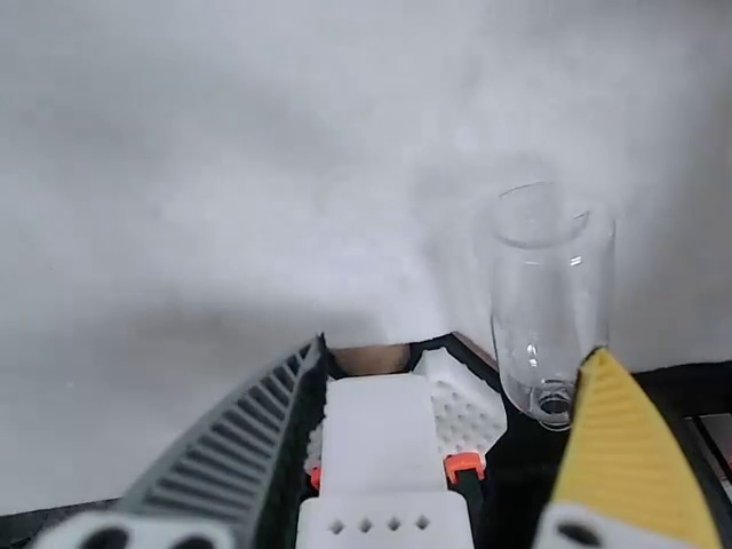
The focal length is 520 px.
the spot at pixel x=501, y=336 range from camera: 21.5 cm.
the spot at pixel x=301, y=326 observed depth: 21.3 cm.
camera proximity the spot at pixel x=380, y=153 vs the spot at pixel x=125, y=355: The spot at pixel x=380, y=153.
the spot at pixel x=453, y=439 z-depth: 23.3 cm.
the spot at pixel x=395, y=44 depth (from camera): 14.7 cm.
viewer distance to the spot at pixel x=510, y=333: 21.4 cm.
